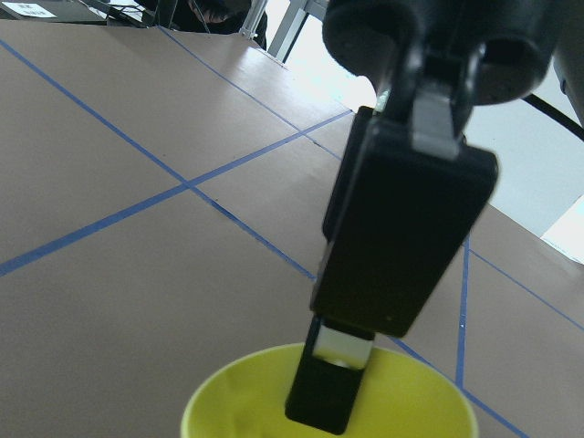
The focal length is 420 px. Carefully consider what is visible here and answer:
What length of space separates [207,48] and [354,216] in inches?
39.08

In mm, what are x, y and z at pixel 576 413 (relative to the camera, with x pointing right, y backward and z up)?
(382, -566, -260)

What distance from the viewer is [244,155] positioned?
0.665 meters

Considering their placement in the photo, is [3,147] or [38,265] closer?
[38,265]

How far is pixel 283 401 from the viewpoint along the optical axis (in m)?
0.169

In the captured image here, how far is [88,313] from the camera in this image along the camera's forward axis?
330 mm

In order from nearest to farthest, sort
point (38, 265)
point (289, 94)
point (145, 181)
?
point (38, 265)
point (145, 181)
point (289, 94)

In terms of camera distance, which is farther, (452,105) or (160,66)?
(160,66)

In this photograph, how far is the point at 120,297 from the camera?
35.5 centimetres

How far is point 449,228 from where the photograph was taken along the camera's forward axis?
8.9 centimetres

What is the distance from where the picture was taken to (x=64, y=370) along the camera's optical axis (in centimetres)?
28.8

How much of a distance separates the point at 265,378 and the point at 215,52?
3.119ft

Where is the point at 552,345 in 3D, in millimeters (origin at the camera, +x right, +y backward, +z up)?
(426, -691, -204)

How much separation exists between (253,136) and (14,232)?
44.5 centimetres

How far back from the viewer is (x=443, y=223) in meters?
0.088

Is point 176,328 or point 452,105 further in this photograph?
point 176,328

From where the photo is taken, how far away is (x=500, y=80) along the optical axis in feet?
0.410

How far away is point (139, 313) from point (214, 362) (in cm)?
7.5

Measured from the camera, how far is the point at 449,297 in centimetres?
64.1

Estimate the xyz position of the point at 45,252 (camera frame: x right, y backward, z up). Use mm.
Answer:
(-206, -353, -26)

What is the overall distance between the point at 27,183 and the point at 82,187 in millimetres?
49

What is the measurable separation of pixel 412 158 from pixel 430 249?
0.069ft

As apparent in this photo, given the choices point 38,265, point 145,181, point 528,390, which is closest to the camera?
point 38,265
